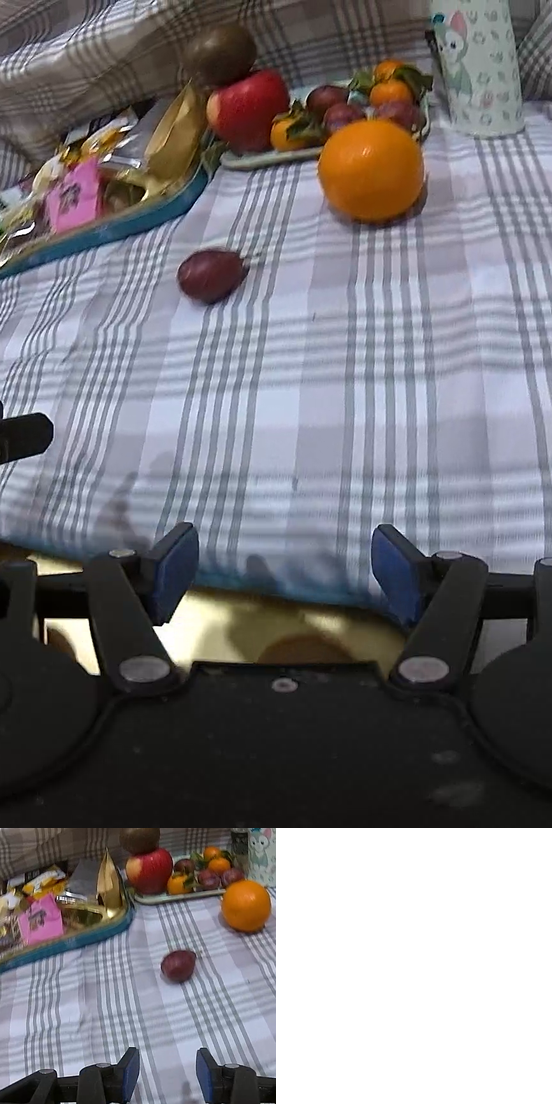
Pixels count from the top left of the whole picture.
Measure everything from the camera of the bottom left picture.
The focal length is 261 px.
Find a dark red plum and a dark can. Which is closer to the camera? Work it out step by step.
Dark red plum: at (179, 965), depth ~ 28.7 cm
Dark can: at (239, 847), depth ~ 42.4 cm
Comparison: 28.7 < 42.4
Closer: dark red plum
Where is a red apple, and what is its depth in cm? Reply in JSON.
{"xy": [150, 869], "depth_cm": 35.7}
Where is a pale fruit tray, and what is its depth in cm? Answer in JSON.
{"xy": [179, 896], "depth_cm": 38.3}
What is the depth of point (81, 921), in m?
0.34
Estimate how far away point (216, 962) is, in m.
0.32
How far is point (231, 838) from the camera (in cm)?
42.6
